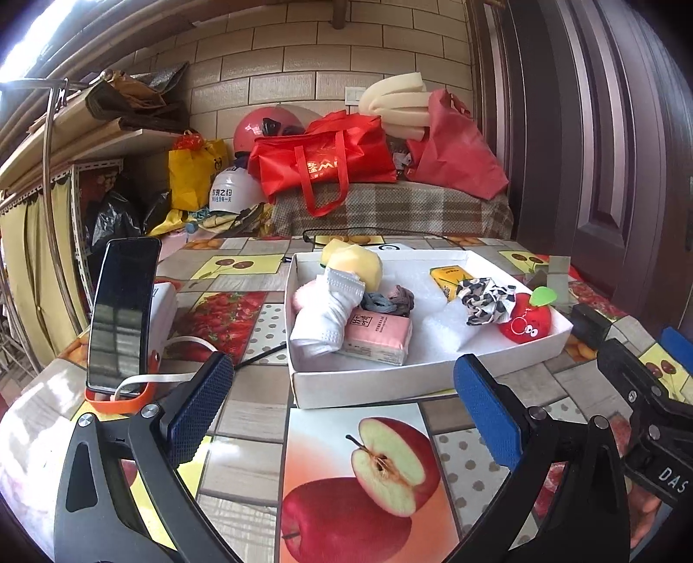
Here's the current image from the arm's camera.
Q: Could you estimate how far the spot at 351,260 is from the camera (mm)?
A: 288 millimetres.
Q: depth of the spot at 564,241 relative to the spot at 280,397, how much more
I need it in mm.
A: 462 millimetres.
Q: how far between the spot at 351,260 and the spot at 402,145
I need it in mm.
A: 706 millimetres.
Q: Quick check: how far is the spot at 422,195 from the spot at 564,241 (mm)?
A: 531 millimetres.
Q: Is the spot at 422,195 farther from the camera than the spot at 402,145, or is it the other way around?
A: The spot at 402,145.
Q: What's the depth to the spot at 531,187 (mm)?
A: 653 millimetres.
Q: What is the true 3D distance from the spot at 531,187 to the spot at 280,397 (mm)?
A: 886 millimetres.
